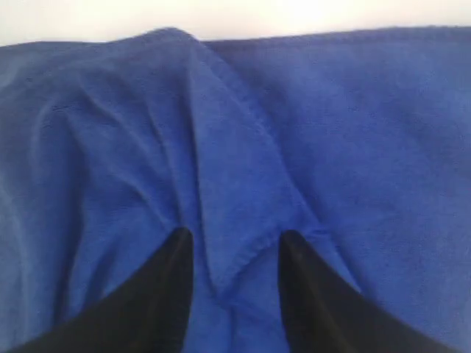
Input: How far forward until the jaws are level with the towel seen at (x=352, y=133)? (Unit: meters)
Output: 0.059 meters along the approach axis.
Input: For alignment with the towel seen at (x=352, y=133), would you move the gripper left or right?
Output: For the towel seen at (x=352, y=133), it's right.
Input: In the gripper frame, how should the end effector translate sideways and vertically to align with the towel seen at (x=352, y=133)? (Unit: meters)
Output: You'd move 0.056 meters right and 0.025 meters up.
